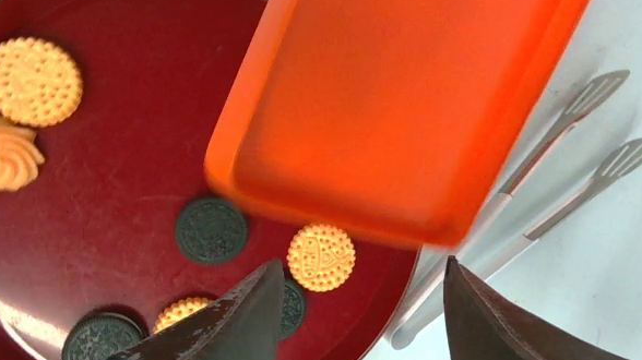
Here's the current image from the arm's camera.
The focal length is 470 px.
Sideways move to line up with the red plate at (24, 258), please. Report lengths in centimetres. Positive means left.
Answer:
20.2
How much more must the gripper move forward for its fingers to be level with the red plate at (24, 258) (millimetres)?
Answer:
76
